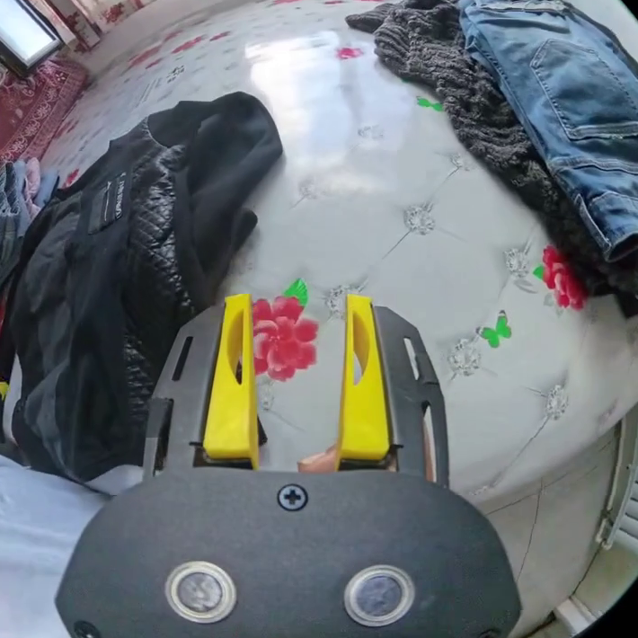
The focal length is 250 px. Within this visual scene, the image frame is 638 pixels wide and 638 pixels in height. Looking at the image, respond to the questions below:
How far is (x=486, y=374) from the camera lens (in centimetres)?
21.3

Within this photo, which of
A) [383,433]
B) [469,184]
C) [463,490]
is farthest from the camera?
[469,184]

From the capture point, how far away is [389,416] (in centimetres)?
7.0

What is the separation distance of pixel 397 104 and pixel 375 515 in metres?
0.451

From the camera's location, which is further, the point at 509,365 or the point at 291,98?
the point at 291,98

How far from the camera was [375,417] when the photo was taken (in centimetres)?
7.0

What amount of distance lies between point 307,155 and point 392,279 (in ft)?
0.637

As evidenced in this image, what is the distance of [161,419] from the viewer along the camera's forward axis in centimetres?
6.2

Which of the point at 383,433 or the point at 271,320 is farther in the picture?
the point at 271,320

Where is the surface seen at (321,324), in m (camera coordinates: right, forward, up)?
(0.002, 0.240, -0.006)

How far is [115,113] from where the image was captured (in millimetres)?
452

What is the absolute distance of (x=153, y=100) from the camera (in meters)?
0.417

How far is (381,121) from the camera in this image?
0.938ft

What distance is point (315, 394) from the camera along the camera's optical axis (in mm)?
227

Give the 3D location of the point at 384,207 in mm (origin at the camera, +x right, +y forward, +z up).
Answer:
(74, 257, 120)

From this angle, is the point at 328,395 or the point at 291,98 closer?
the point at 328,395

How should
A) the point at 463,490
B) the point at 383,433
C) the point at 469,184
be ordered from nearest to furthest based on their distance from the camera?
the point at 383,433 < the point at 463,490 < the point at 469,184

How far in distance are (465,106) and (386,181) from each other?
19.3 centimetres

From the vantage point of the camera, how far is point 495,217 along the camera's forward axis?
0.241 m

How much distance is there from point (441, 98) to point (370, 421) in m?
0.475

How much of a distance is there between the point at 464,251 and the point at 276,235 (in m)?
0.202

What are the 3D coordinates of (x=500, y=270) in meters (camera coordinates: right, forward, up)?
(0.193, 0.230, 0.047)

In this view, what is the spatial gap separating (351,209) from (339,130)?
0.140 metres
